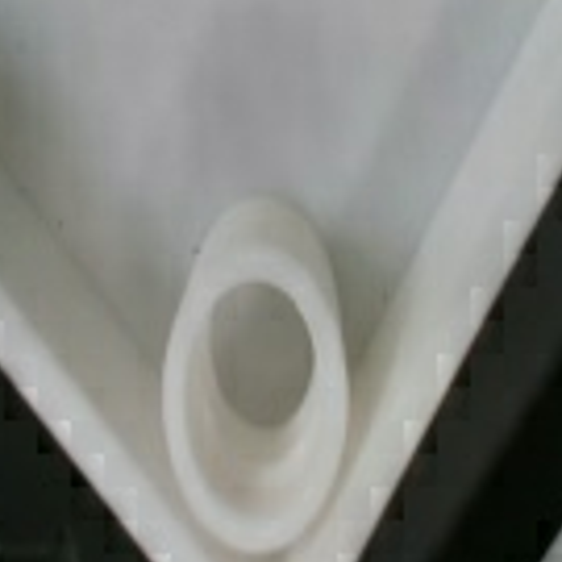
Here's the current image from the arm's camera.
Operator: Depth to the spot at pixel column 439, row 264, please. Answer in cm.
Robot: 13.0 cm
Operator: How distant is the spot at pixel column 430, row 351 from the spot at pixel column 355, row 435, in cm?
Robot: 2.2 cm
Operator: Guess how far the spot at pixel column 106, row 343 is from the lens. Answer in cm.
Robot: 14.0 cm
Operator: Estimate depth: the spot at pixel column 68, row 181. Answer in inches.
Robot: 5.5 in
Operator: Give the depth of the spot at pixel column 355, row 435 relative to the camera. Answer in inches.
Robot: 5.1 in
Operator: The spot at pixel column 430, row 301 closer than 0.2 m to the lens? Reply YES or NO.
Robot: YES
